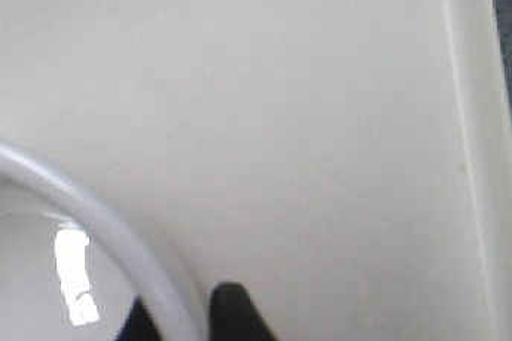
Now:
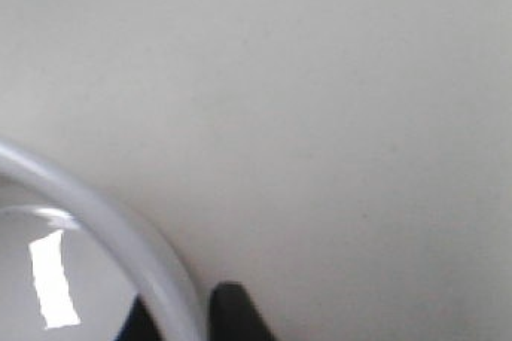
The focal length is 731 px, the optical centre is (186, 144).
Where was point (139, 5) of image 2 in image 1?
[107, 40]
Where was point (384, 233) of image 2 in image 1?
[325, 250]
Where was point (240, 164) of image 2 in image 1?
[197, 187]
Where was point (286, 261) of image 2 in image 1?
[237, 275]
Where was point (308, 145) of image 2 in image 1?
[259, 170]
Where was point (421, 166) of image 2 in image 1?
[359, 191]
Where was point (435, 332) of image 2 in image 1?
out of view
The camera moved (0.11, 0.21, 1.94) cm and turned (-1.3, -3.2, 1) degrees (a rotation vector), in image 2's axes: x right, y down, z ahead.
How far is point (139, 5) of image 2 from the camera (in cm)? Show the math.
In image 1: (107, 40)
Lens distortion: small
Corrected for the turn = (107, 40) rotated by (1.3, 3.2, -1) degrees = (146, 25)
Parallax in y = 25 - 5 = 20 px
Pixels from centre = 25 - 144 = -119 px
Depth = (focal length × move down - pixels from centre × move ahead) / parallax = (731 × 0.21 - (-119) × 1.94) / 20 = (153.51 - (-230.86)) / 20 = 384.37 / 20 = 19.2 cm
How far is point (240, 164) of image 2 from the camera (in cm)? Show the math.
In image 1: (197, 187)
Lens distortion: small
Corrected for the turn = (197, 187) rotated by (1.3, 3.2, -1) degrees = (238, 170)
Parallax in y = 170 - 164 = 6 px, too small to triangulate
Depth ≈ 19.3 cm
